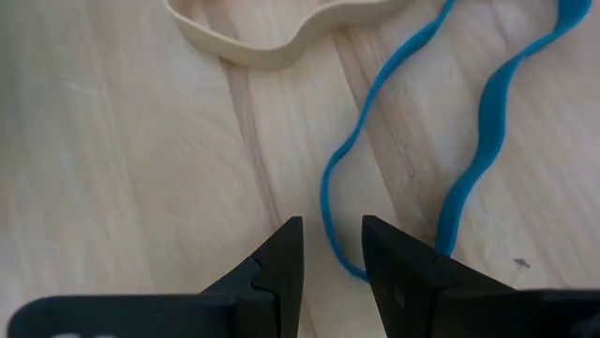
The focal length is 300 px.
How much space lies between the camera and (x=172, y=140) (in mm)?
121

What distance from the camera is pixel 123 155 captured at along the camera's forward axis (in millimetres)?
119

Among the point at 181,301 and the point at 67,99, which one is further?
the point at 67,99

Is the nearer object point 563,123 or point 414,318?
point 414,318

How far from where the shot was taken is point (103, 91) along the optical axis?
4.86 inches

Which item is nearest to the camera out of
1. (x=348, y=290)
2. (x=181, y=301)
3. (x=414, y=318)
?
(x=181, y=301)

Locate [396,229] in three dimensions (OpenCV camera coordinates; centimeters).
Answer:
(2.8, 1.7, 9.2)

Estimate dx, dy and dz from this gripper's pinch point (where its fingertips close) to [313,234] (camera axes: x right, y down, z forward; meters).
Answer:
(-0.006, 0.004, 0.006)

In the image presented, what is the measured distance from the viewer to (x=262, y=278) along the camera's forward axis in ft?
0.208

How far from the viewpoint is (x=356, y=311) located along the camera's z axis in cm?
11.2

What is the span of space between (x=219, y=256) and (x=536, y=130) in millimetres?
137

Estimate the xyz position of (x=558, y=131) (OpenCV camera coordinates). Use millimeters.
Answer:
(106, -17, 124)

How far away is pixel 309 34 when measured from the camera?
124 mm

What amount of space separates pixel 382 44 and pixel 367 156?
4.9 cm

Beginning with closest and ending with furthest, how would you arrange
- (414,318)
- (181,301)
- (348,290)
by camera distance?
(181,301)
(414,318)
(348,290)

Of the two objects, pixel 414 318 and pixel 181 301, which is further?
pixel 414 318

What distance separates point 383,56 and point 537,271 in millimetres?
104

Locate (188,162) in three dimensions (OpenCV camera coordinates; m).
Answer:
(-0.045, -0.004, 0.119)

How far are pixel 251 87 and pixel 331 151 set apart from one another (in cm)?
4.2

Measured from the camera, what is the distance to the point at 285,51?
122 mm

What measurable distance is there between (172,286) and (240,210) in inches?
1.46

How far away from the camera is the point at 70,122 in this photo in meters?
0.121

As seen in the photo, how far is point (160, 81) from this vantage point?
0.409 feet

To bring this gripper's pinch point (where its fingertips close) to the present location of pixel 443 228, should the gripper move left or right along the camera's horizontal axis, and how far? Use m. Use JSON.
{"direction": "right", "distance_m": 0.044}

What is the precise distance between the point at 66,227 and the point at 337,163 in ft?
0.350

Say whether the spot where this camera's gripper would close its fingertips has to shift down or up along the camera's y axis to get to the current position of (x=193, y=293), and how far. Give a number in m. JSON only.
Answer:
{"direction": "down", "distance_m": 0.026}

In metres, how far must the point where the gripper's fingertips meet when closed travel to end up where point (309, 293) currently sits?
0.027
